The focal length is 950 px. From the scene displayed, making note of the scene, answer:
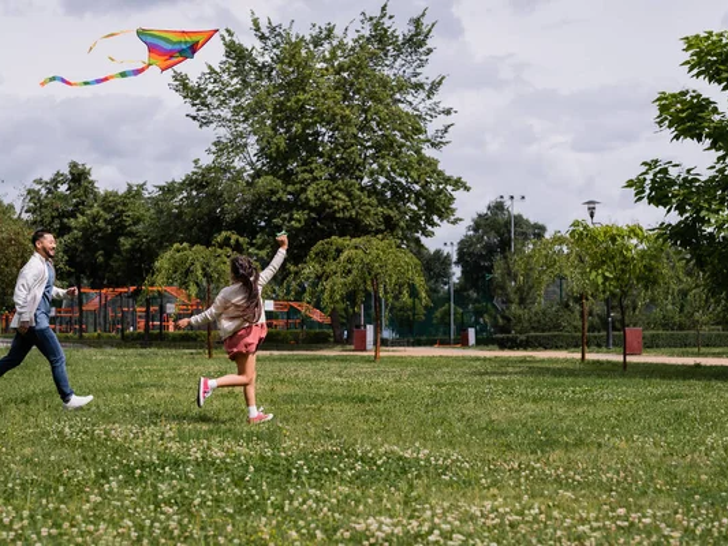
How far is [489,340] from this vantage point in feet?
171

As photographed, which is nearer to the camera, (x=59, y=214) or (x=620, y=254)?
(x=620, y=254)

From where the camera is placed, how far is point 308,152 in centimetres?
4346

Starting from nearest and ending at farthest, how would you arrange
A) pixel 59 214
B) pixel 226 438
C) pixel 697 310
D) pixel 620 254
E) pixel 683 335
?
pixel 226 438 → pixel 620 254 → pixel 697 310 → pixel 683 335 → pixel 59 214

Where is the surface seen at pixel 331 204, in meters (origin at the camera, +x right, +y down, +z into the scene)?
(-1.40, -2.94, 40.65)

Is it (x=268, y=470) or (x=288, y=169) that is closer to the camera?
(x=268, y=470)

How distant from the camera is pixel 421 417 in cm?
1074

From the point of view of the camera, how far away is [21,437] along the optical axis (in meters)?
8.71

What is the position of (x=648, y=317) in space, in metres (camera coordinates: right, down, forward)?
(14.83, 2.32, 49.87)

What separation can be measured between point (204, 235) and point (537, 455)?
37314 millimetres

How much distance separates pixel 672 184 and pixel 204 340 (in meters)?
29.4

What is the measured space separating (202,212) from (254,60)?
868 centimetres

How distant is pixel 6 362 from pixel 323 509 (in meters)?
6.39

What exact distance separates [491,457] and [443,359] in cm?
2145

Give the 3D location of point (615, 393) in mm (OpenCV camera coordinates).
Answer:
(3777, 1816, 14357)

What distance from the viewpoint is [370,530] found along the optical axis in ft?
17.5

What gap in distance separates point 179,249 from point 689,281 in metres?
21.0

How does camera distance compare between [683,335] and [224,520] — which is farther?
[683,335]

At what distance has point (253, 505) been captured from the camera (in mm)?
6021

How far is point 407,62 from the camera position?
47039 millimetres

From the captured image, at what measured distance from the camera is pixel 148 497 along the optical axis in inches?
244

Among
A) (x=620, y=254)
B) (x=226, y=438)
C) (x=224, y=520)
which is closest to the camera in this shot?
(x=224, y=520)

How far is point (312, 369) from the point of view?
2171cm
